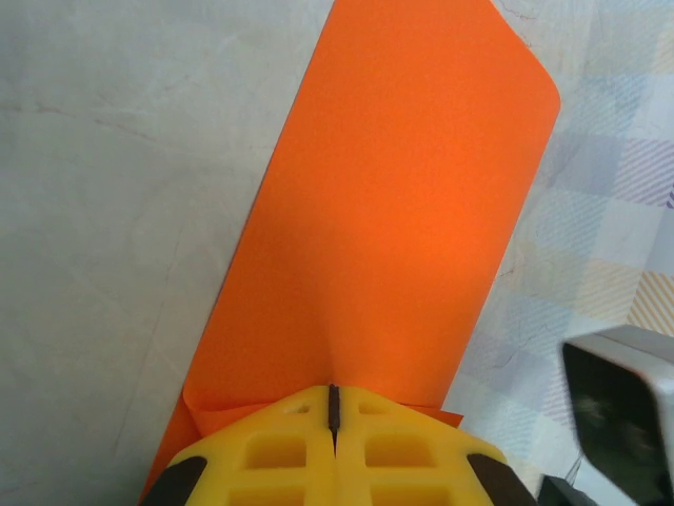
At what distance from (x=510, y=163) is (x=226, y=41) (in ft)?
0.325

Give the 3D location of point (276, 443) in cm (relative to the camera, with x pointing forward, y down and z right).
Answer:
(7.0, 3.2, -0.9)

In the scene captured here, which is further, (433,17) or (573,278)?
(573,278)

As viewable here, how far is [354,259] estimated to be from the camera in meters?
0.086

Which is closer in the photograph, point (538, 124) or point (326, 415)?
point (326, 415)

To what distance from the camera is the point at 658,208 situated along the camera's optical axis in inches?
17.86

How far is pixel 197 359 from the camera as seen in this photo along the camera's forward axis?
0.216ft

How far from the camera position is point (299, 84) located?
2.58 inches

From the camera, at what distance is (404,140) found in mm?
87

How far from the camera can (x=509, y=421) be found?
227mm

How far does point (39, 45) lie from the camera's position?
41mm

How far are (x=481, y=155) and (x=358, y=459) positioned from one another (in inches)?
3.36

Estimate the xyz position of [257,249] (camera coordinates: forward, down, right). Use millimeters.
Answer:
(68, -1, -12)

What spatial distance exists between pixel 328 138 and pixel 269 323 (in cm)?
3.4

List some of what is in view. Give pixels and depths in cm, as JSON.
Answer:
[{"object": "orange paper", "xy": [400, 211], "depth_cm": 9.3}]

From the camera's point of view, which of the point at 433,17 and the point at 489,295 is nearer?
the point at 433,17

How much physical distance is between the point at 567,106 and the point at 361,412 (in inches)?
5.65

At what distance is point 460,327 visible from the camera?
0.131 metres
